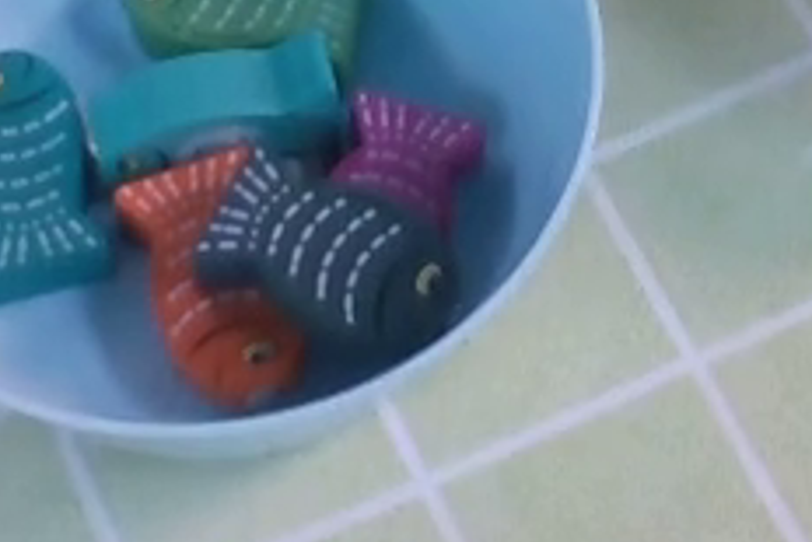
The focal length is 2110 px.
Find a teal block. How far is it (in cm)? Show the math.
Position in the image: (225, 106)
Edges: (93, 132), (338, 89)
Size in pixels = √((338 − 93)² + (132 − 89)²) = 249 px
Actual size ≈ 3.8 cm
Distance = focal length × actual size / size in pixels = 2110 × 3.8 / 249 = 32.2 cm
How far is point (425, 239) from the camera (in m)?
0.311
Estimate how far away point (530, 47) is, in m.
0.322
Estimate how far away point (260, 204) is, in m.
0.316
